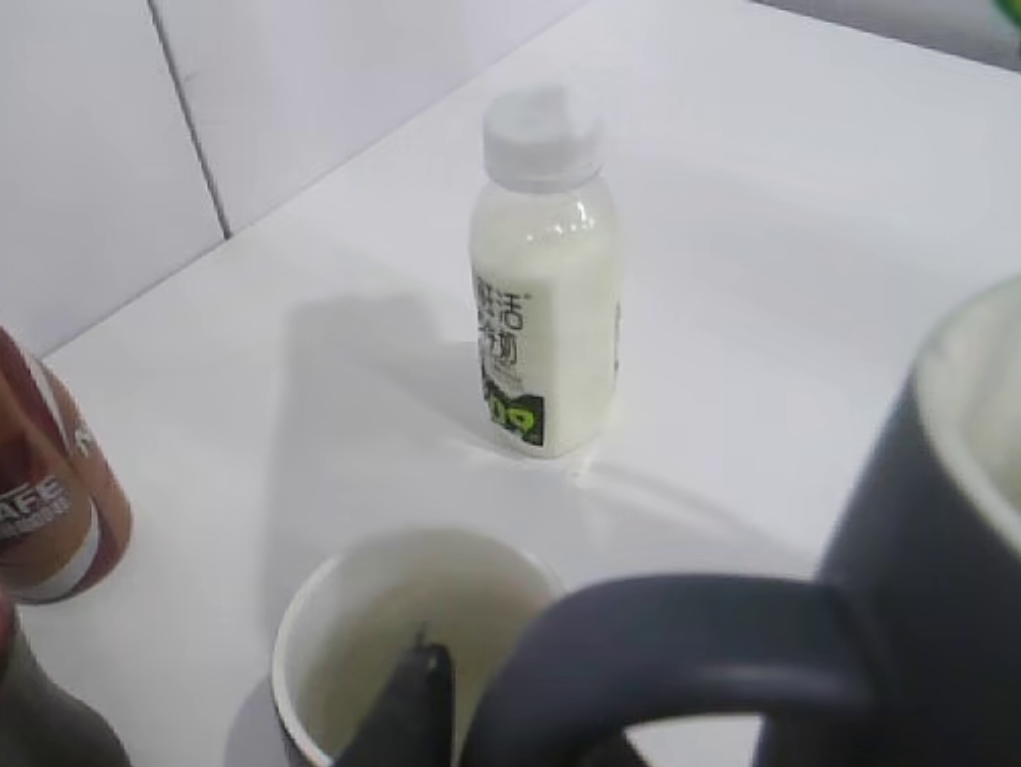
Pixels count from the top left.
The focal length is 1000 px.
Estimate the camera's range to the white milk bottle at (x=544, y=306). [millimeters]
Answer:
350 mm
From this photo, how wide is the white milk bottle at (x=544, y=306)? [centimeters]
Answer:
5.2 cm
